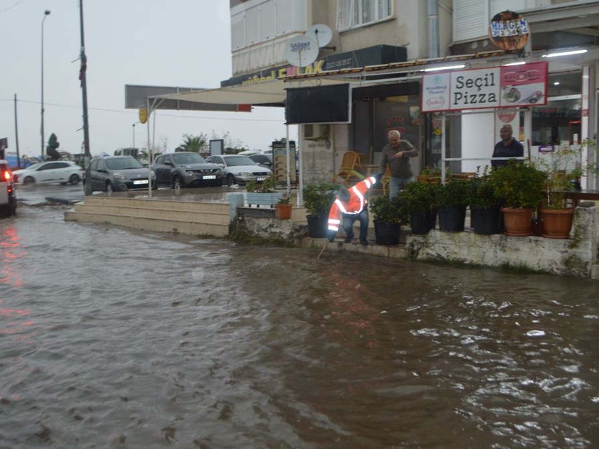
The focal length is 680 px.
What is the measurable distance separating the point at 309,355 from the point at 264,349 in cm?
52

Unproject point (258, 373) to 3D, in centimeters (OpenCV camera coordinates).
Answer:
(-37, 133, 609)

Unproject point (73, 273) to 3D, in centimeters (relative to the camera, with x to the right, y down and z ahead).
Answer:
(-389, 85, 1186)

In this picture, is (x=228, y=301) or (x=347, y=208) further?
(x=347, y=208)

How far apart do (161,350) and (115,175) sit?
20.0 meters

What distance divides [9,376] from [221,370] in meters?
2.00

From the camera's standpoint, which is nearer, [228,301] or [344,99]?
[228,301]

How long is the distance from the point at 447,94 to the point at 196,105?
37.9 feet

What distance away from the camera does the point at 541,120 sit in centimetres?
1515

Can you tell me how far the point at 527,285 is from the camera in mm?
8848

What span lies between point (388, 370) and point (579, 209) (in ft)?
14.8

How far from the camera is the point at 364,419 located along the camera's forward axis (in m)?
4.94

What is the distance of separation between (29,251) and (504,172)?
10434 mm

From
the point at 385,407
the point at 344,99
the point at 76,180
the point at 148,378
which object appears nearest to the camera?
the point at 385,407

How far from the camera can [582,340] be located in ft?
21.4

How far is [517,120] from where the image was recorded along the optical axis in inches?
635

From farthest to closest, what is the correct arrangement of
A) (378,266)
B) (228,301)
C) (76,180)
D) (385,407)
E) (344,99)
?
(76,180) > (344,99) > (378,266) > (228,301) > (385,407)

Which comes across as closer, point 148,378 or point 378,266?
point 148,378

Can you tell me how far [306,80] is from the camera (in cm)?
1294

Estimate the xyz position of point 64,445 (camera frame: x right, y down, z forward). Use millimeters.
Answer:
(-1642, 1548, 4823)

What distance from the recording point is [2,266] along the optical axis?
516 inches

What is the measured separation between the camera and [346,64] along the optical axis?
18.9 m

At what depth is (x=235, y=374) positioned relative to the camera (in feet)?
20.0
